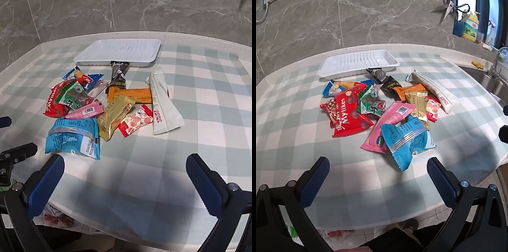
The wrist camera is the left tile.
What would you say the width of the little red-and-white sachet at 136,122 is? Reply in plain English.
The little red-and-white sachet at 136,122 measures 3.3 cm across.

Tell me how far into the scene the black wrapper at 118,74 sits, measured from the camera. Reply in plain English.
In this image, the depth of the black wrapper at 118,74 is roughly 35.2 cm.

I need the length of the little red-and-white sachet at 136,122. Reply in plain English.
The object referred to as the little red-and-white sachet at 136,122 is roughly 7.1 cm long.

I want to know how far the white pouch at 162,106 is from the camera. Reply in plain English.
In this image, the depth of the white pouch at 162,106 is roughly 26.6 cm.

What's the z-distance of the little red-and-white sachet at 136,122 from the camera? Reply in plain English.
From where the picture was taken, the little red-and-white sachet at 136,122 is about 26.5 cm away.

